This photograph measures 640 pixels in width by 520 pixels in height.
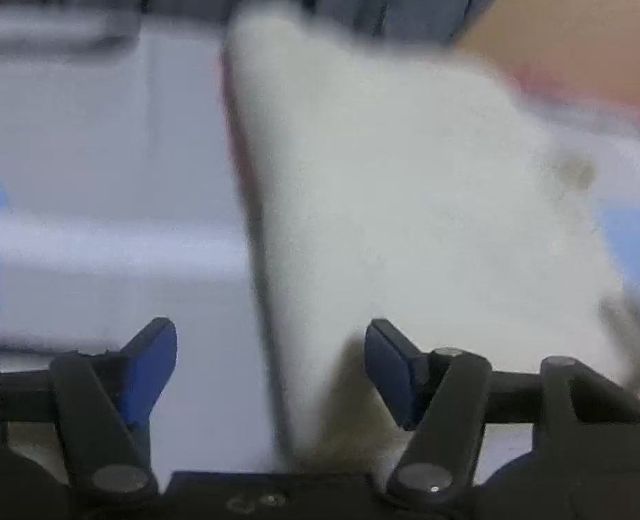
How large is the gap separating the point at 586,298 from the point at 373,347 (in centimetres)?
11.7

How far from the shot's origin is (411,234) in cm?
19.0

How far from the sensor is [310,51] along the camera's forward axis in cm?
26.6

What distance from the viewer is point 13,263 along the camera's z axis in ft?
0.497

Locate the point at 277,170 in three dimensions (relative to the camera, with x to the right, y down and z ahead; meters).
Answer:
(-0.016, -0.034, 0.194)

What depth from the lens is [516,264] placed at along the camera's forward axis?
0.654ft

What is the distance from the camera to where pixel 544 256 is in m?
0.209

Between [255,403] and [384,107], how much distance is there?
0.537ft

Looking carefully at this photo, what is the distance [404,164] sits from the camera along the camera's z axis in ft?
0.716

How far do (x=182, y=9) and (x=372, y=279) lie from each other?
3.612ft

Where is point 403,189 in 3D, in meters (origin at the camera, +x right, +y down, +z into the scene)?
(0.034, -0.028, 0.207)

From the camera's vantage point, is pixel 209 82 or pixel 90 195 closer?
pixel 90 195

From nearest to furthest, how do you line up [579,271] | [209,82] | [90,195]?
1. [90,195]
2. [579,271]
3. [209,82]

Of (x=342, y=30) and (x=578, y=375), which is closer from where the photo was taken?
(x=578, y=375)

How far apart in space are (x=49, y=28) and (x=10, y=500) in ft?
1.058

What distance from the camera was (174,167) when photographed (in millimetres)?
210

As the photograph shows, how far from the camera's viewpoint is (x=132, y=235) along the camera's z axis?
176mm
